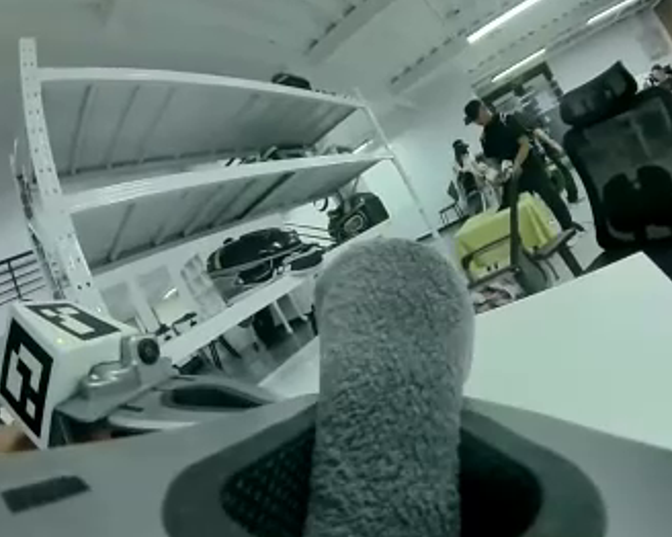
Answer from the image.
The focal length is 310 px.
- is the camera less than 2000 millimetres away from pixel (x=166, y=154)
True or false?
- true
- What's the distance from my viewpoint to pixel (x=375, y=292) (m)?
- 0.081 metres or so.
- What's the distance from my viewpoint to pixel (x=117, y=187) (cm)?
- 73.6 centimetres or so.
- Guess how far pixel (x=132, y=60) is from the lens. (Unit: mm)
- Depth: 1801 millimetres.
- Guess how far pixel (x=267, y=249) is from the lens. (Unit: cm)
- I'd say 129.0 centimetres.
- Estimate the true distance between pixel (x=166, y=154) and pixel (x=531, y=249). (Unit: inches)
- They're about 95.0 inches apart.
